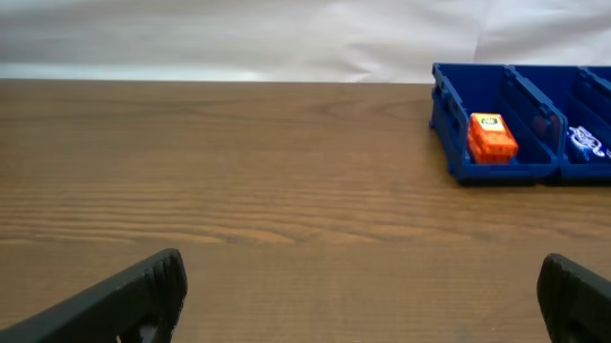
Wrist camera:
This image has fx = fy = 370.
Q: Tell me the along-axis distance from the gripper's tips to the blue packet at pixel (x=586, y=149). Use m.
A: 0.289 m
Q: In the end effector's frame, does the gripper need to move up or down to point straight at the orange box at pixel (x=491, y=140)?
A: Down
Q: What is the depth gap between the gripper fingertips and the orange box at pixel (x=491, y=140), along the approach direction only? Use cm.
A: 28.4 cm
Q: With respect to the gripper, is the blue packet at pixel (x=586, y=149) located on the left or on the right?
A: Right
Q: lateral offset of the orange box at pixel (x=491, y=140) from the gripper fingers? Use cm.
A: Right 12.7 cm
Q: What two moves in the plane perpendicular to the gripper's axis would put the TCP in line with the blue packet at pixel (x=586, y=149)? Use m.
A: Right 0.230 m, down 0.110 m
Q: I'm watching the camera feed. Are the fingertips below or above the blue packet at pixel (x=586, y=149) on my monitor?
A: Below
